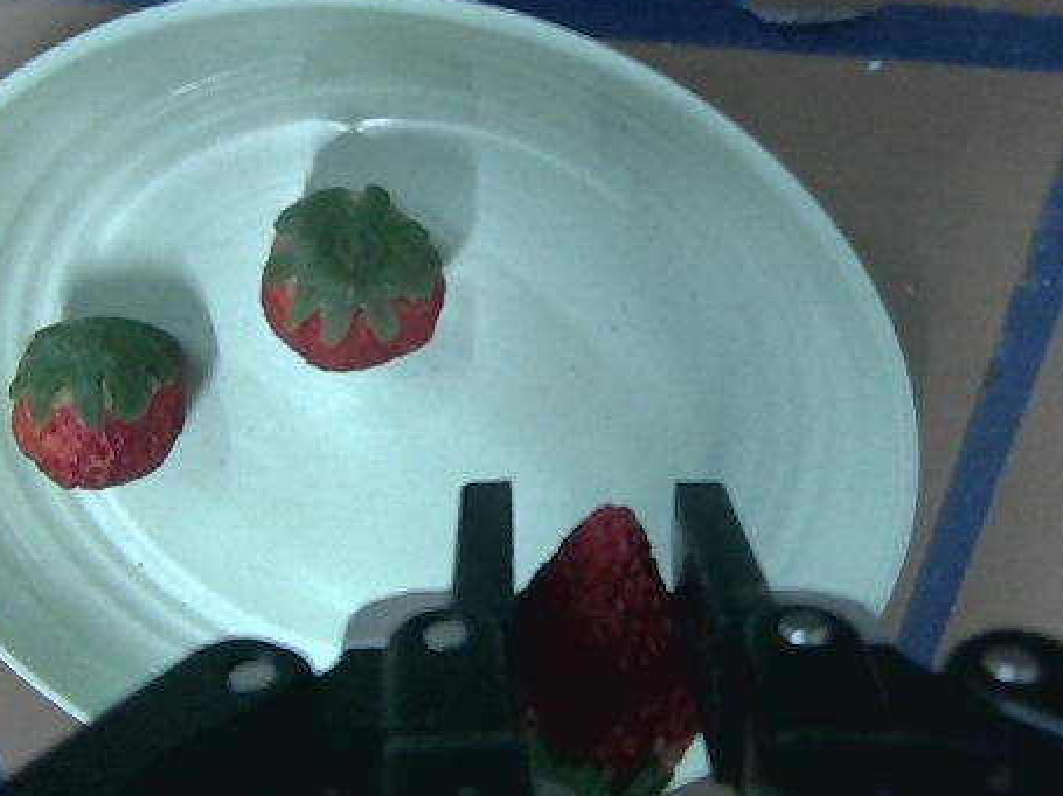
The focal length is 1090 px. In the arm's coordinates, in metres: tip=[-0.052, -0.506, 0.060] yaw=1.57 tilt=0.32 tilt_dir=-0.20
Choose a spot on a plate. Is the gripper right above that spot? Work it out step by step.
Plate: pixel (664, 318)
Going straight down, the gripper lands at: (597, 543)
Gap right in the picture: about 0.012 m
Gap up in the picture: about 0.005 m
Picture right, in the arm's axes = (cos(yaw), sin(yaw)) = (cos(1.57), sin(1.57)) = (0.001, 1.000)
Picture up, in the arm's axes = (-sin(yaw), cos(yaw)) = (-1.000, 0.001)
Move = gap right * picture right + gap up * picture up = 0.012 * (0.001, 1.000) + 0.005 * (-1.000, 0.001) = (-0.005, 0.012) m
New position = tip + move = (-0.052, -0.506) + (-0.005, 0.012) = (-0.057, -0.494) m
Distance to move = sqrt((-0.005)^2 + 0.012^2) = 0.013 m
Lined up (within 0.02 m)? 0.013 < 0.02, so yes
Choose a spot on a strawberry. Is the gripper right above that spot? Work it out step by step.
Strawberry: pixel (96, 393)
Going straight down, the gripper lands at: (597, 543)
Gap right in the picture: about -0.089 m
Gap up in the picture: about 0.000 m
Picture right, in the arm's axes = (cos(yaw), sin(yaw)) = (cos(1.57), sin(1.57)) = (0.001, 1.000)
Picture up, in the arm's axes = (-sin(yaw), cos(yaw)) = (-1.000, 0.001)
Move = gap right * picture right + gap up * picture up = -0.089 * (0.001, 1.000) + 0.000 * (-1.000, 0.001) = (0.000, -0.089) m
New position = tip + move = (-0.052, -0.506) + (0.000, -0.089) = (-0.052, -0.595) m
Distance to move = sqrt(0.000^2 + (-0.089)^2) = 0.089 m
Lined up (within 0.02 m)? 0.089 >= 0.02, so no
